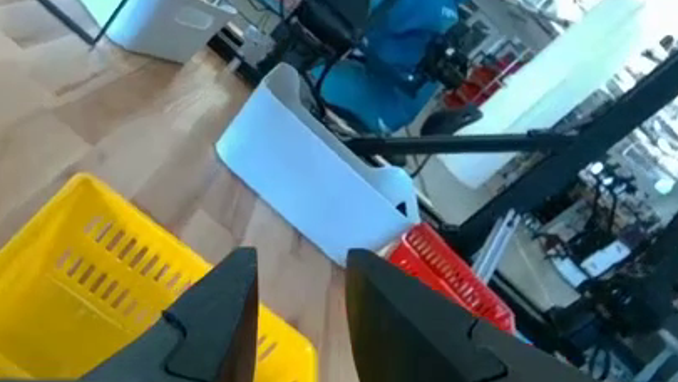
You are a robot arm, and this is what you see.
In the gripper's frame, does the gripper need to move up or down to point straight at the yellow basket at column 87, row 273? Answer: down
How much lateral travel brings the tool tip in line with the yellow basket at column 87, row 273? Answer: 9.9 cm to the left
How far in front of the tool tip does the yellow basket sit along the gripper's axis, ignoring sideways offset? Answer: 14.6 cm
